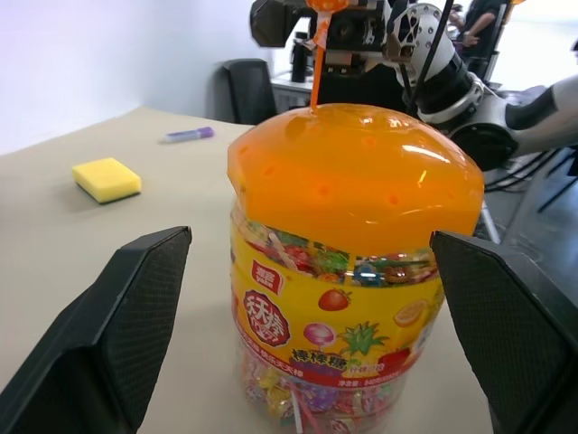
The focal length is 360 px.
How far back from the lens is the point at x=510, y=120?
Roughly 36.4 cm.
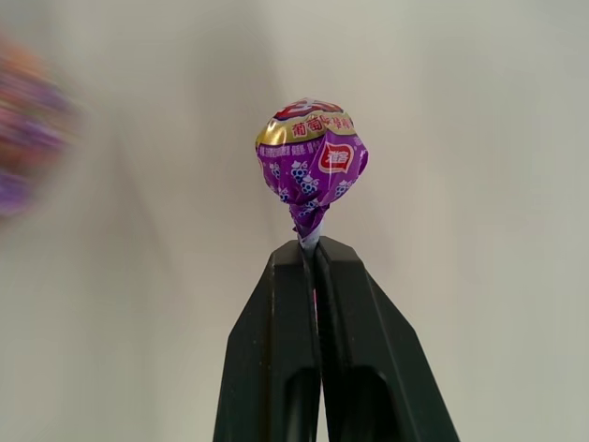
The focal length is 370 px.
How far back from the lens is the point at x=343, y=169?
Roughly 8.6 cm.
